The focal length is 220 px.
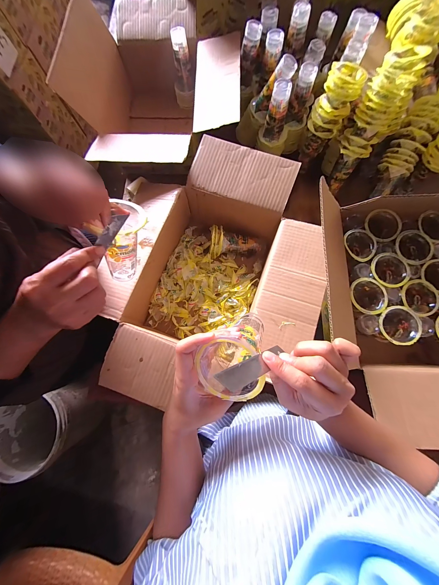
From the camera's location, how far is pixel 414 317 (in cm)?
40.8

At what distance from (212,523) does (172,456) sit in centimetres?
7.9

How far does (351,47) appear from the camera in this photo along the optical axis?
46.1 centimetres

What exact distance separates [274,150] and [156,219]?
390 millimetres

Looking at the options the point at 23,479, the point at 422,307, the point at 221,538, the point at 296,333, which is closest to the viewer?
the point at 221,538

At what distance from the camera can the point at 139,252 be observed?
1.494ft

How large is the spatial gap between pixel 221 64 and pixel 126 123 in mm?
343

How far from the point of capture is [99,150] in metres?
0.494

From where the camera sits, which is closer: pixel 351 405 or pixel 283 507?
pixel 283 507

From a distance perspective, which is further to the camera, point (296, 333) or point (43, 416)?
point (43, 416)

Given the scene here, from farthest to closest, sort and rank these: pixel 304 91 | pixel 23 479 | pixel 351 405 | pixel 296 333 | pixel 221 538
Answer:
pixel 23 479, pixel 304 91, pixel 296 333, pixel 351 405, pixel 221 538

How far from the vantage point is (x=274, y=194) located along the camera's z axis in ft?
1.533

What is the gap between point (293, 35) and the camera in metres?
0.530

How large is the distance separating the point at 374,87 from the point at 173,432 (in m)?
0.699

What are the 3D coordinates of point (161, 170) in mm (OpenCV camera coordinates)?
(-173, -364, 644)

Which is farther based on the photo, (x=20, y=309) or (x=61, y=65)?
(x=61, y=65)

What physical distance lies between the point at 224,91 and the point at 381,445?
2.504 ft

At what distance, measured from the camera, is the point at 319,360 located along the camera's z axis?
181 mm

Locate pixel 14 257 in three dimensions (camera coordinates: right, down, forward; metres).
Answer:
(-0.267, -0.046, 0.281)

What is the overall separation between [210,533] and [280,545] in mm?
59

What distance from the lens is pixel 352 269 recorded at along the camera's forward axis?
1.465 feet

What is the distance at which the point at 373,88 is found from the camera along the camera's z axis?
433mm

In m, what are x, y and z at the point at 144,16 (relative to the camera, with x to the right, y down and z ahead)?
(-0.212, -0.783, 0.611)
